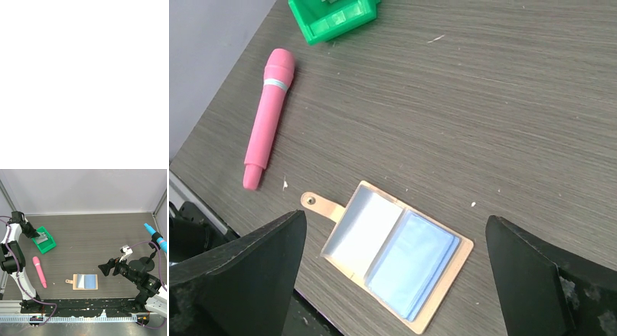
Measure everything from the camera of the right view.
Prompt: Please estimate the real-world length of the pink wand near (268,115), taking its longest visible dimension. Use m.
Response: That's around 0.233 m.

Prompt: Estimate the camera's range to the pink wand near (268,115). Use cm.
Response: Close to 50.8 cm.

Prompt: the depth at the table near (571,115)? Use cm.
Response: 32.8 cm, roughly.

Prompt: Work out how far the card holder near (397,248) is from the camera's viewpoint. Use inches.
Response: Estimated at 13.8 in.

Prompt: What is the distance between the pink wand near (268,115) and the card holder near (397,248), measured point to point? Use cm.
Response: roughly 30.8 cm

